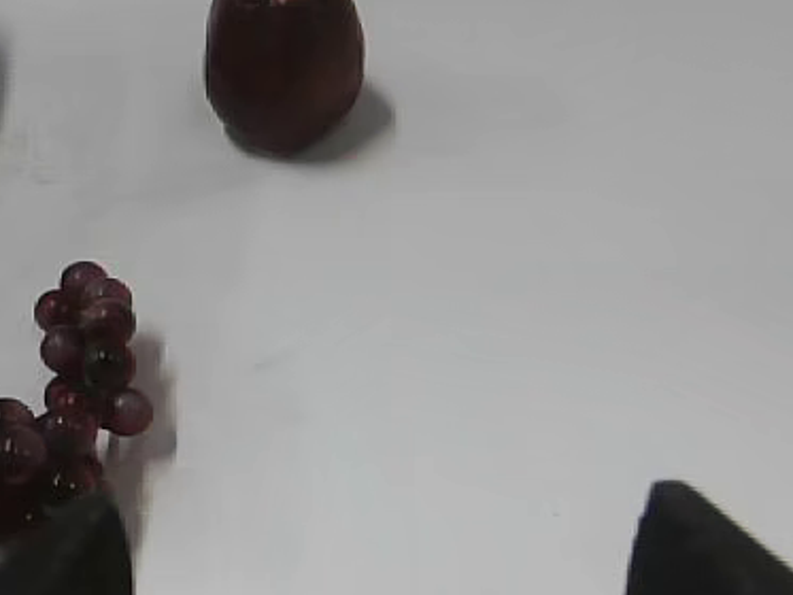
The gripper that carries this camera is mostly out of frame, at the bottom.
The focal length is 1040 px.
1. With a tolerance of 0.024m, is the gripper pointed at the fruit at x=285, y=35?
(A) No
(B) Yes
A
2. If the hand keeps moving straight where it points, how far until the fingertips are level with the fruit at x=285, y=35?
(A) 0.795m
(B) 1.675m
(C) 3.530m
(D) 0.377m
D
